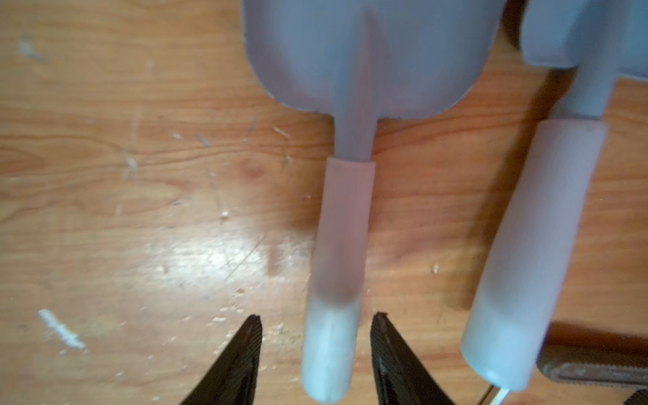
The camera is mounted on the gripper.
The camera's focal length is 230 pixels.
[request] If a robot wrongly reported which side of the shovel at column 361, row 61 the handle at column 527, row 262 is on, what did it report, right or left?
[reply] Left.
[request] If the image is turned a quarter turn clockwise, does the handle at column 527, row 262 end up lower or higher than the shovel at column 361, row 61?
[reply] Lower.
